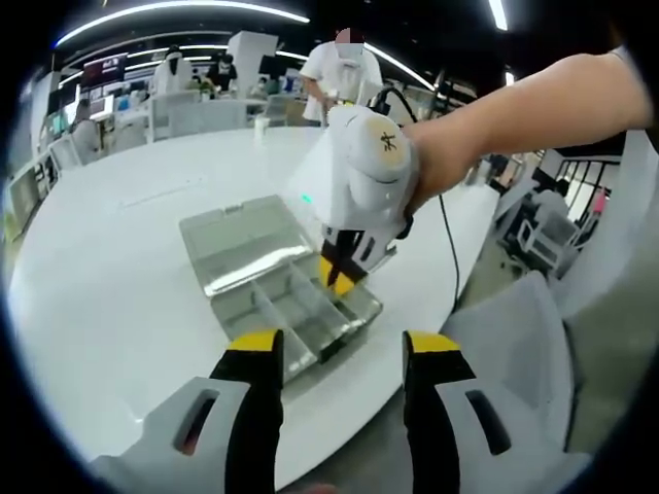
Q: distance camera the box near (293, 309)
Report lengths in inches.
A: 11
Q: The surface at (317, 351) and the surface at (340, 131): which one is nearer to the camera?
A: surface at (340, 131)
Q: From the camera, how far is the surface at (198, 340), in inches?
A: 8
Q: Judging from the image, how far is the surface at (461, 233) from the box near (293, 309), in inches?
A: 21
